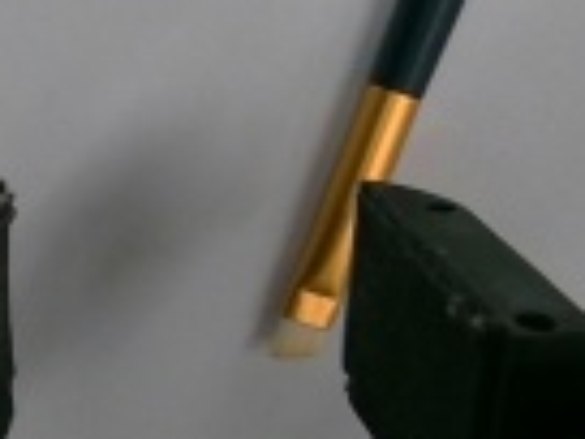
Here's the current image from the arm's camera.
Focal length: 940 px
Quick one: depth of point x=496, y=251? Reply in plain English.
From the viewpoint of this photo, point x=496, y=251 is 9.4 centimetres away.
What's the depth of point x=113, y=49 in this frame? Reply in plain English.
From the lens, point x=113, y=49 is about 12.5 centimetres away.
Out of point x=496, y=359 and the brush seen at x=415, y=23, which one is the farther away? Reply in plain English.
Ranking point x=496, y=359 and the brush seen at x=415, y=23 by depth, the farther comes out as the brush seen at x=415, y=23.
